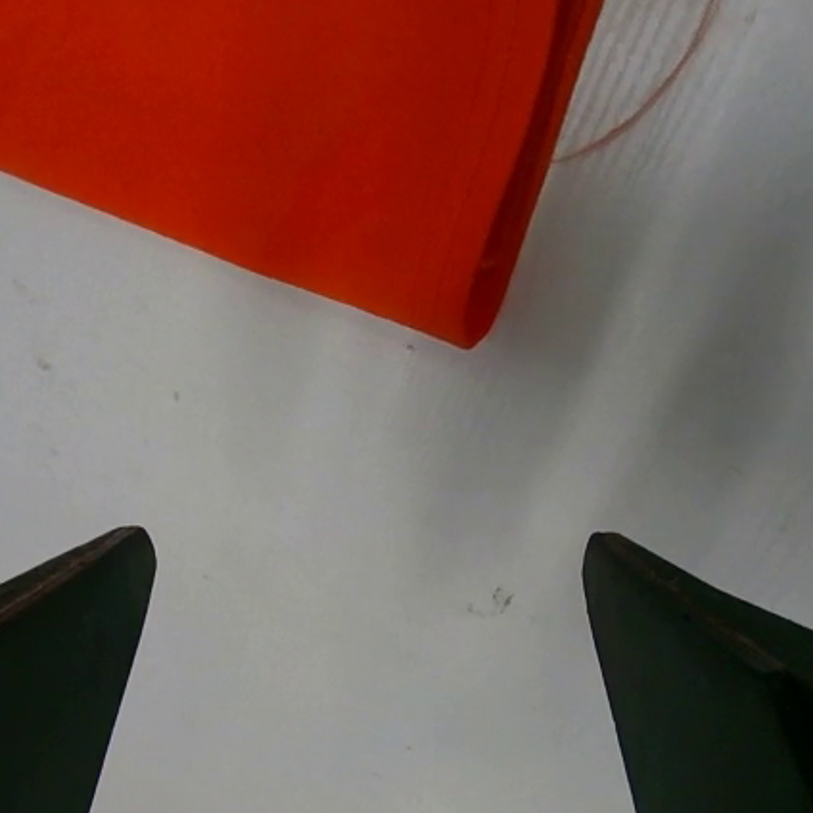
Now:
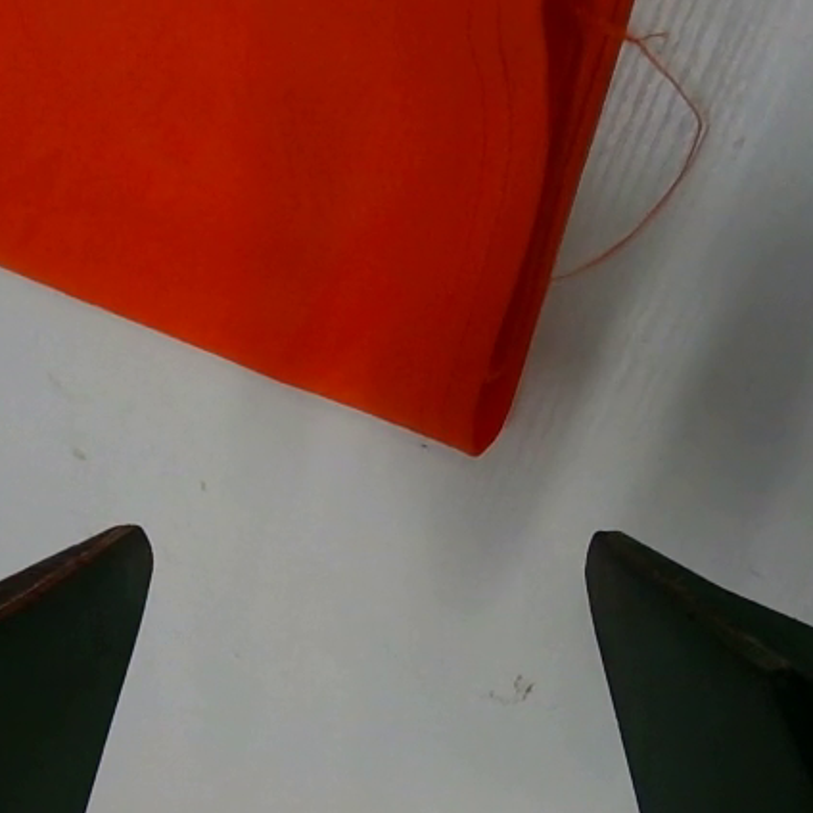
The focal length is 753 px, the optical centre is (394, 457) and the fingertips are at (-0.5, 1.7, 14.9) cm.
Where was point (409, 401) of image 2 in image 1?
[399, 294]
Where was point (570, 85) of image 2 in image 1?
out of view
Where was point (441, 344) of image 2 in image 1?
[436, 229]
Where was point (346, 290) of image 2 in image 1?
[336, 175]
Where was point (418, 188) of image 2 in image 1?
[418, 64]
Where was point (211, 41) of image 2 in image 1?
out of view
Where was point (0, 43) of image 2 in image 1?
out of view
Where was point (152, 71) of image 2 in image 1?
out of view
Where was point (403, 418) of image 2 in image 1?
[392, 312]
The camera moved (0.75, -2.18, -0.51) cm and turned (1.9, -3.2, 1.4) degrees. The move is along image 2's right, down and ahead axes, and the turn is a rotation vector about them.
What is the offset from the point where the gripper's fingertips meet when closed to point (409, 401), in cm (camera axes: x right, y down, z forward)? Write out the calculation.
In image 1: (399, 294)
Lens distortion: small
Without the rotation = (399, 294) rotated by (-1.9, 3.2, -1.4) degrees = (437, 319)
Disparity in y = 319 - 401 = -82 px
Pixels from centre = 319 - 457 = -138 px
Depth = (focal length × move down - pixels from centre × move ahead) / disparity = (753 × (-2.18) - (-138) × (-0.51)) / (-82) = (-1641.54 - 70.38) / (-82) = -1711.92 / (-82) = 20.9 cm
Right of the camera = (x - centre x) × depth / focal length = (409 - 394) × 20.9 / 753 = 0.4 cm
Down from the camera = (y - centre y) × depth / focal length = (401 - 457) × 20.9 / 753 = -1.6 cm
From the fingertips = (right, down, depth) - fingertips = (0.4, -1.6, 20.9) - (-0.5, 1.7, 14.9) = (0.9, -3.3, 6.0) cm
Between the fingers? no
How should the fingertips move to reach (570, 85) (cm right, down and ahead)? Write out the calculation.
In image 1: out of view, so can't triangulate
Estimated depth ≈ 16.1 cm
Right of the camera = (x - centre x) × depth / focal length = (570 - 394) × 16.1 / 753 = 3.8 cm
Down from the camera = (y - centre y) × depth / focal length = (85 - 457) × 16.1 / 753 = -8.0 cm
From the fingertips = (right, down, depth) - fingertips = (3.8, -8.0, 16.1) - (-0.5, 1.7, 14.9) = (4.3, -9.7, 1.2) cm
Between the fingers? no
